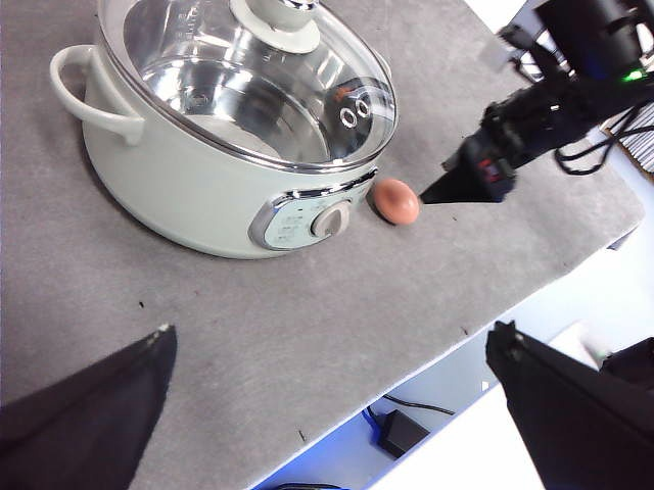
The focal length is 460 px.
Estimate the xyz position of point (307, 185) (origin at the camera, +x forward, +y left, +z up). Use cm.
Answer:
(33.0, 1.9, 4.3)

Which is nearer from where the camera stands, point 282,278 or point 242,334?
point 242,334

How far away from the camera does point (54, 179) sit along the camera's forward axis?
385 millimetres

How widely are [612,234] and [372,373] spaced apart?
1.809 feet

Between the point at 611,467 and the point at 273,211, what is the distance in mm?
279

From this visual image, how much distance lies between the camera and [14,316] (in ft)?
1.032

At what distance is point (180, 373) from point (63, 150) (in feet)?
0.732

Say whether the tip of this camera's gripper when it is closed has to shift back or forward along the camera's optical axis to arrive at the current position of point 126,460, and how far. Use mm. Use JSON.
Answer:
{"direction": "back", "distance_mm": 28}

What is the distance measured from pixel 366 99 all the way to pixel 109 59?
222mm

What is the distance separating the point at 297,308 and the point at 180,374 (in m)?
0.115

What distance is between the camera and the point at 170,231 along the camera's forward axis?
362mm

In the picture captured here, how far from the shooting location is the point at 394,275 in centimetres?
49.1

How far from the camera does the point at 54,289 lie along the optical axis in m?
0.336

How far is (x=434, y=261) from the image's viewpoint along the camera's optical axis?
20.94 inches

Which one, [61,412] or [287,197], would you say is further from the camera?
[287,197]

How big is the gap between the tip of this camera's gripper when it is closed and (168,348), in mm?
45

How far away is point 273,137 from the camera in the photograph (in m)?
0.496

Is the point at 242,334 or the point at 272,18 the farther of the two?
the point at 242,334

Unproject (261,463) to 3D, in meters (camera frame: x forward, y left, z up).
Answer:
(0.330, 0.052, -0.155)

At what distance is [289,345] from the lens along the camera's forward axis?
39.1 cm

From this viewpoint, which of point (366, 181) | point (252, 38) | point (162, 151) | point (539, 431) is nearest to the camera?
point (539, 431)

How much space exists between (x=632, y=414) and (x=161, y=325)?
0.330m

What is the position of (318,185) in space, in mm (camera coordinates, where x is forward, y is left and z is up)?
(335, 12, 44)

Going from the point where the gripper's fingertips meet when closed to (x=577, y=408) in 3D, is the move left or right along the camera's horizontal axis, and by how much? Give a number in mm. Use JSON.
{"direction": "right", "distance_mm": 49}

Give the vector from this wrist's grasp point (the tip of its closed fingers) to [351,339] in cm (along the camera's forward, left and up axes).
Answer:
(28.9, -1.5, -5.9)

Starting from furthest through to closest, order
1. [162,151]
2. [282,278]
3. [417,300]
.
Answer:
[417,300]
[282,278]
[162,151]

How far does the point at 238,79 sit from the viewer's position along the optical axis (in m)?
0.462
